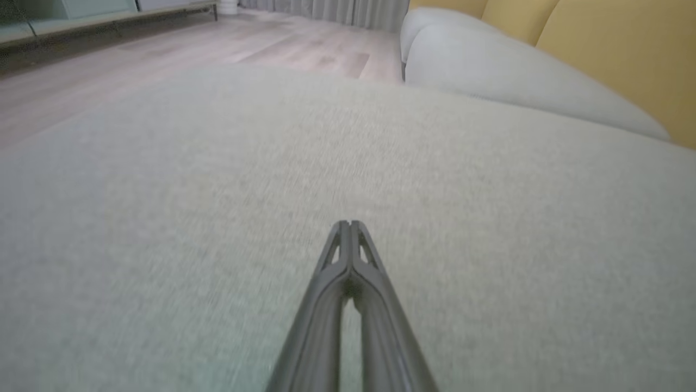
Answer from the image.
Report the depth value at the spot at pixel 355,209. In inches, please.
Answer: From the viewpoint of this photo, the spot at pixel 355,209 is 6.9 in away.
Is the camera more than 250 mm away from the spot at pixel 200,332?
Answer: no
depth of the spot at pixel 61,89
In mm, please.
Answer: The range from the camera to the spot at pixel 61,89 is 1033 mm.
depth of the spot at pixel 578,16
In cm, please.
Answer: Looking through the camera, the spot at pixel 578,16 is about 101.7 cm away.
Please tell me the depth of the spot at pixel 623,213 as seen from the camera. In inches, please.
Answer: The distance from the camera to the spot at pixel 623,213 is 7.9 in.
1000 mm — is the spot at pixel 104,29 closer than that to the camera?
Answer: no
